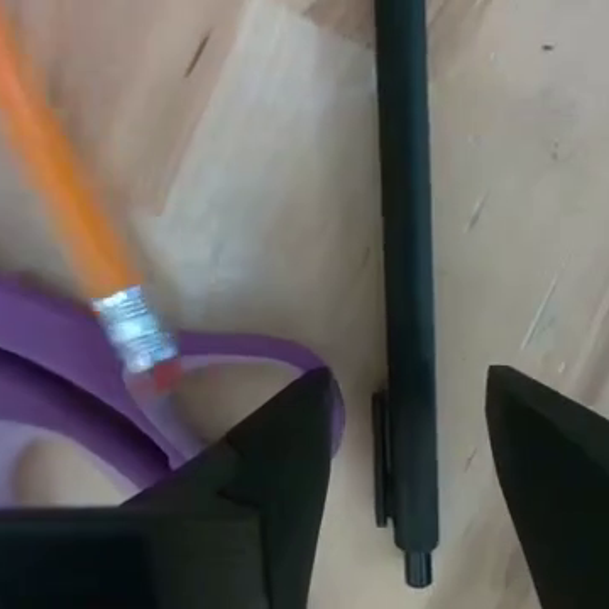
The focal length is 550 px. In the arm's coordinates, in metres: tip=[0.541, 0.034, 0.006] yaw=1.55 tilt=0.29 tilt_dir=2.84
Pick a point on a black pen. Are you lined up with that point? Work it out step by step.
Black pen: pixel (406, 433)
Spot straight below the gripper: (414, 391)
Offset right in the image ≈ -0.002 m
Offset up in the image ≈ -0.009 m
Image right, in the arm's axes = (cos(yaw), sin(yaw)) = (cos(1.55), sin(1.55)) = (0.021, 1.000)
Image up, in the arm's axes = (-sin(yaw), cos(yaw)) = (-1.000, 0.021)
Move = offset right * image right + offset up * image up = -0.002 * (0.021, 1.000) + (-0.009) * (-1.000, 0.021) = (0.009, -0.002) m
Goal = tip + move = (0.541, 0.034) + (0.009, -0.002) = (0.550, 0.032) m
Length of the move = sqrt(0.009^2 + (-0.002)^2) = 0.009 m
Lined up (within 0.02 m)? 0.009 < 0.02, so yes
